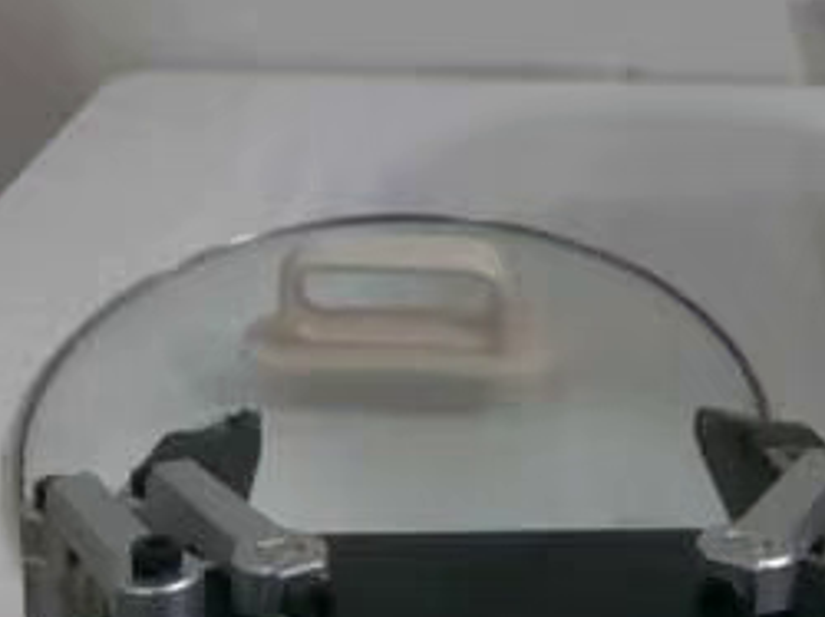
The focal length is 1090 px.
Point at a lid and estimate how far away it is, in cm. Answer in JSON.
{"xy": [476, 367], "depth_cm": 40.0}
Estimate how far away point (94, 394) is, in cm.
43.1
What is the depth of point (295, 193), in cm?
59.1
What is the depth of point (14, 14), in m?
0.765
